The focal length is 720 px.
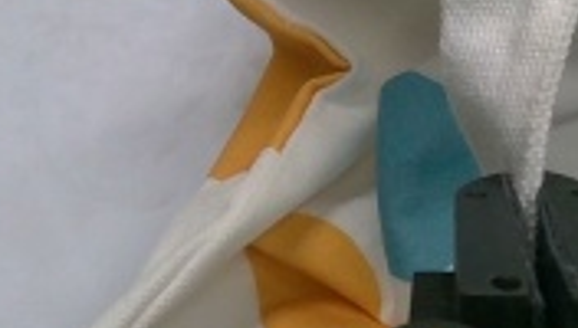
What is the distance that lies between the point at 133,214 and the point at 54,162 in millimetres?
42

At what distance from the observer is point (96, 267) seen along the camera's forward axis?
0.780 ft

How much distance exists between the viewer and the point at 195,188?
10.02 inches

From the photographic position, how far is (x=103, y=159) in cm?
27.2

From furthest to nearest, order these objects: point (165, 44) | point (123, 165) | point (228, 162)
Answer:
point (165, 44) → point (123, 165) → point (228, 162)

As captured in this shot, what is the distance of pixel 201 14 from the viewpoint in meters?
0.327

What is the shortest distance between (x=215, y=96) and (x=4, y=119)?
0.077 m

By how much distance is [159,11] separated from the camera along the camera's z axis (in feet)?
1.091

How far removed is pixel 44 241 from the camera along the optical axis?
0.818ft

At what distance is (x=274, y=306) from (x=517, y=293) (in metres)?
0.138

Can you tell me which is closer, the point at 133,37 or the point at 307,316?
the point at 307,316

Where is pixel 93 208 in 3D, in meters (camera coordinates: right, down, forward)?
(-0.063, 0.015, 0.256)

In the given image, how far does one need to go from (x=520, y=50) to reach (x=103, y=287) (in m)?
0.172

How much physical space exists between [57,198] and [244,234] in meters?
0.085

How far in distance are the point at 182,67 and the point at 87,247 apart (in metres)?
0.090

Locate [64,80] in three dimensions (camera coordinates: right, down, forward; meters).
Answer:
(-0.085, -0.032, 0.306)

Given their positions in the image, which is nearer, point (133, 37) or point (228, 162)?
point (228, 162)

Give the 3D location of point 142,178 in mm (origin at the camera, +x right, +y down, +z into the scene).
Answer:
(-48, 5, 262)

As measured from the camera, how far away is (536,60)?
9.1 cm

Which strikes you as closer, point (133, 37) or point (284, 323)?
point (284, 323)

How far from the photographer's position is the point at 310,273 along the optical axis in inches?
8.10

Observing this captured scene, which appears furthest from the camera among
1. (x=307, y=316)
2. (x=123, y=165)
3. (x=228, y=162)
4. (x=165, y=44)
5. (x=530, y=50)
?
(x=165, y=44)

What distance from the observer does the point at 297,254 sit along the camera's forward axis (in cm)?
20.8
